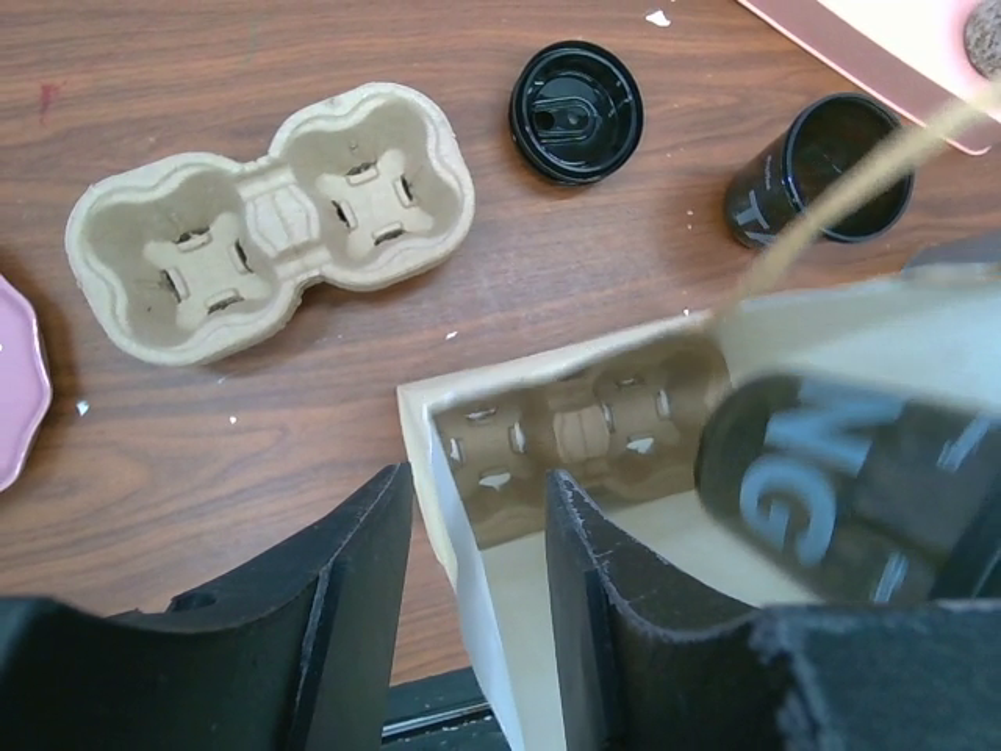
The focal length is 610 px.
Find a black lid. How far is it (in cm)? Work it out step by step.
Location: (574, 97)
Opposite edges: (527, 64), (625, 162)
Size in pixels = sqrt((625 - 527)^2 + (162 - 64)^2) = 139 px
True size ≈ 8.9 cm
Distance from the camera = focal length * true size / size in pixels = 610 * 8.9 / 139 = 39.1 cm
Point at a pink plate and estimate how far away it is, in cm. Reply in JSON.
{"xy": [25, 390], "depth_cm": 35.0}
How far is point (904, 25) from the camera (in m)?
0.47
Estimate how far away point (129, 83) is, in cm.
37.6
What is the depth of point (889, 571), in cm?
15.7
